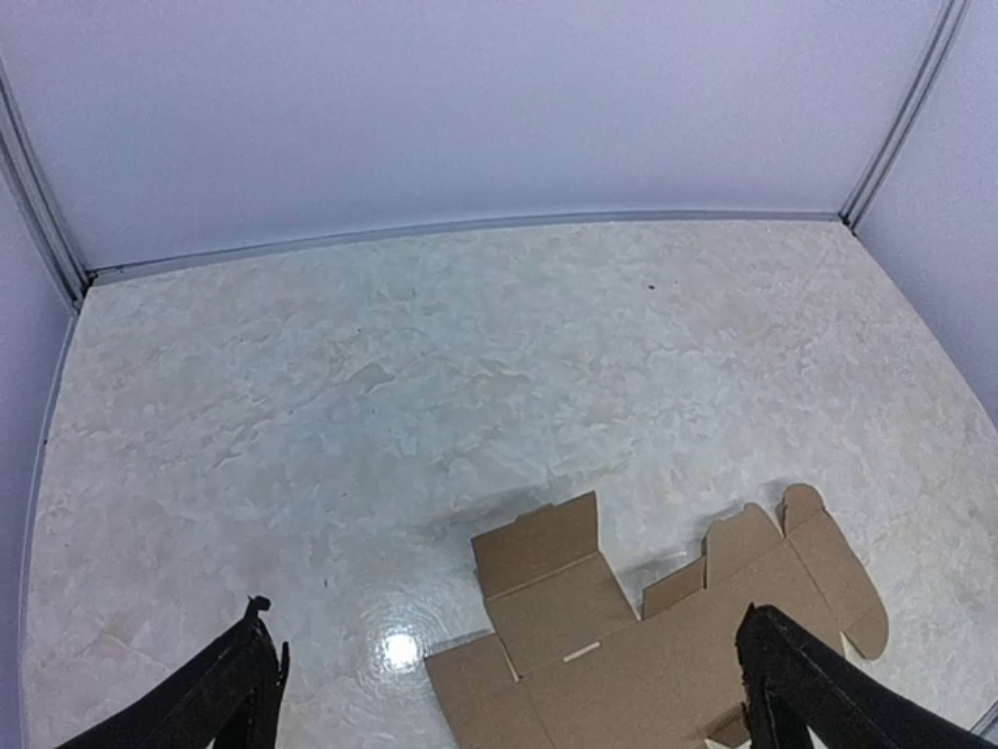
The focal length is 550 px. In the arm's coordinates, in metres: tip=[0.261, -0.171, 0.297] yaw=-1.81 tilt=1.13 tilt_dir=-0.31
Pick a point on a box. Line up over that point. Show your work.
Box: pixel (573, 671)
Going straight down, the gripper lands at: (445, 720)
Offset right in the picture ≈ 0.089 m
Offset up in the picture ≈ 0.035 m
Picture right, in the arm's axes = (cos(yaw), sin(yaw)) = (cos(-1.81), sin(-1.81)) = (-0.237, -0.972)
Picture up, in the arm's axes = (-sin(yaw), cos(yaw)) = (0.972, -0.237)
Move = offset right × picture right + offset up × picture up = 0.089 × (-0.237, -0.972) + 0.035 × (0.972, -0.237) = (0.013, -0.095) m
Target = tip + move = (0.261, -0.171) + (0.013, -0.095) = (0.274, -0.266) m
Distance to move = √(0.013² + (-0.095)²) = 0.096 m
Lined up before the move (within 0.02 m)? 0.096 ≥ 0.02, so no
